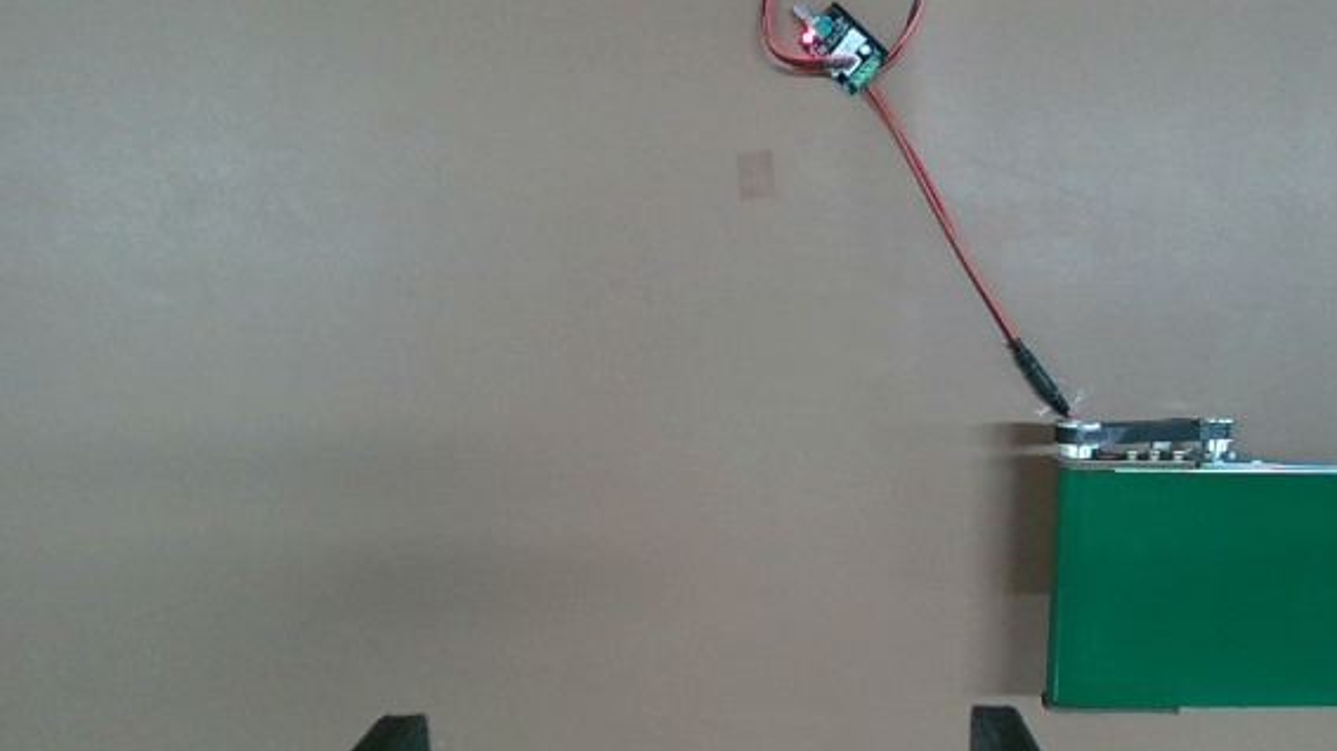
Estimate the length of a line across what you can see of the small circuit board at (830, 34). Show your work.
Physical span: about 6.5 cm
Edges: (801, 5), (873, 77)
Span in pixels = sqrt((873 - 801)^2 + (77 - 5)^2) = 102 px
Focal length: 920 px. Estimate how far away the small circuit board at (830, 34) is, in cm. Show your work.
Distance from the camera = focal length * physical span / span in pixels = 920 * 6.5 / 102 = 58.6 cm
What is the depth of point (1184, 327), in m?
0.608
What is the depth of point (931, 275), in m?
0.599
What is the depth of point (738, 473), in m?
0.609
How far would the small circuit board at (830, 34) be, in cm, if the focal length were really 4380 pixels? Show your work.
Distance from the camera = focal length * physical span / span in pixels = 4380 * 6.5 / 102 = 279.1 cm
